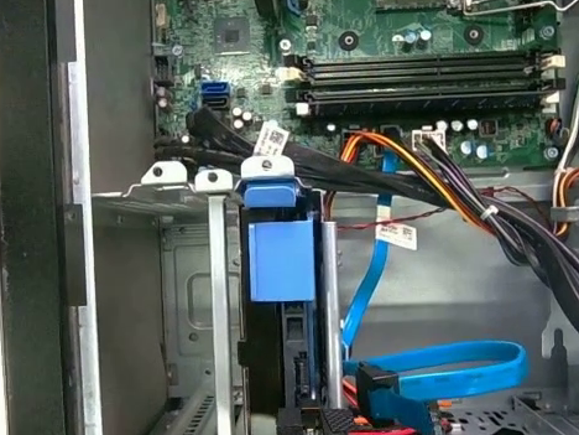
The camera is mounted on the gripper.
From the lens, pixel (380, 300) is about 31.7 centimeters away.
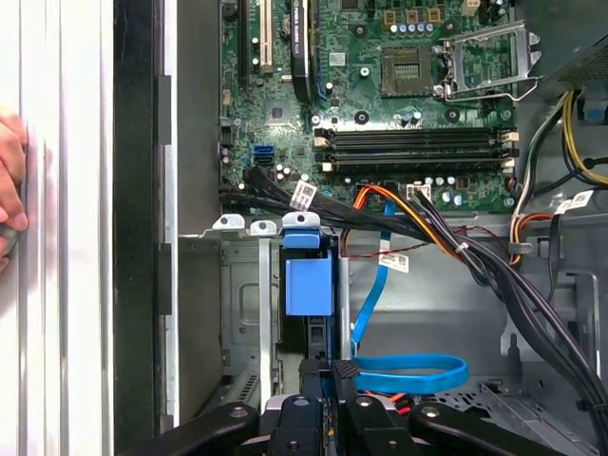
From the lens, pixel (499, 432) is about 9.8 centimeters away.
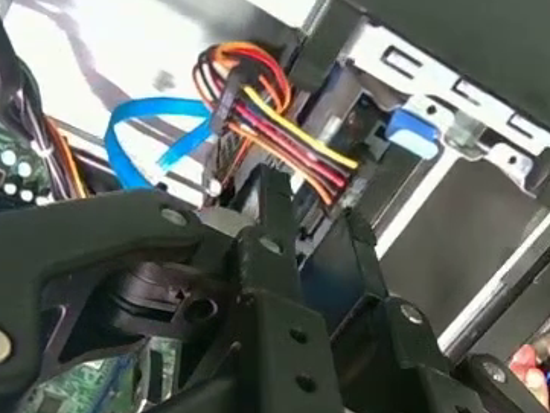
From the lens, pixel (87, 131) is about 34.6 centimeters away.
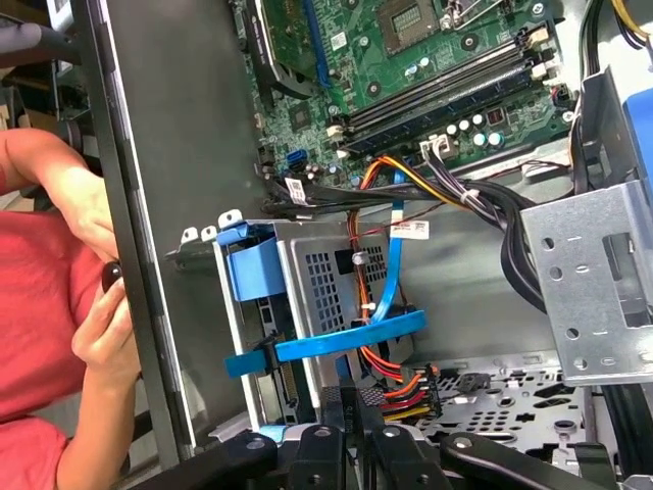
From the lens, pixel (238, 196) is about 33.4 centimeters away.
